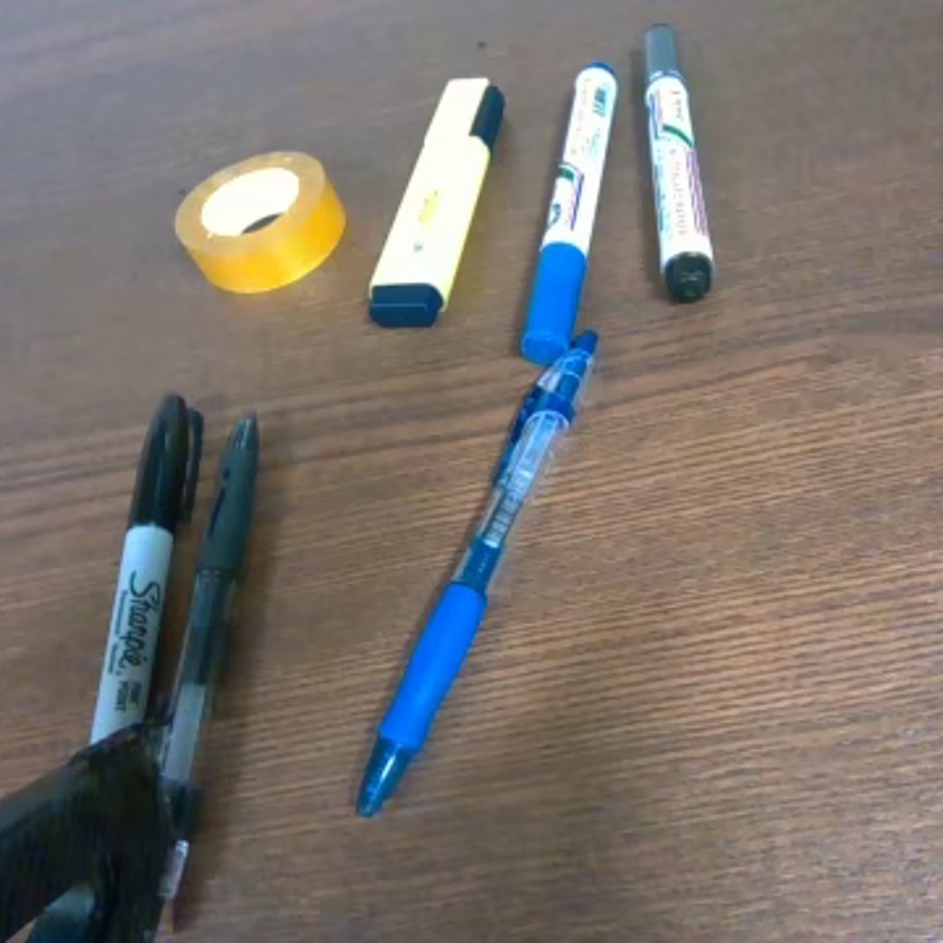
hand lateral shift for the pen at (548, 407) (centimeters; count left as positive): +1.1
TCP to the pen at (548, 407) along tool axis (centimeters): 15.3
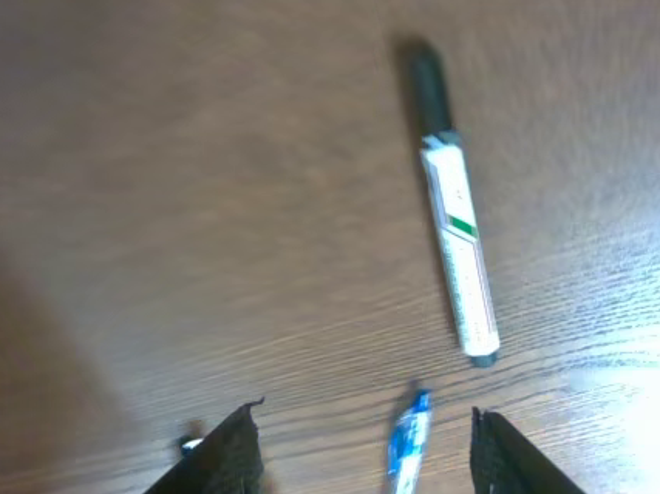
hand lateral shift for the pen at (442, 158) (centimeters; positive means left): -3.0
TCP to the pen at (442, 158) along tool axis (centimeters): 13.1
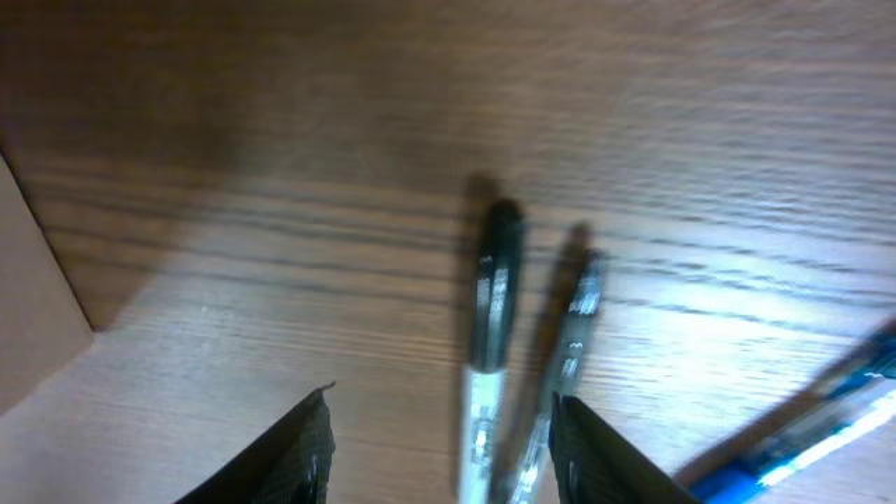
hand lateral shift for the pen at (499, 259) (centimeters; positive means left): -1.5
TCP to the pen at (499, 259) along tool axis (centimeters): 3.7
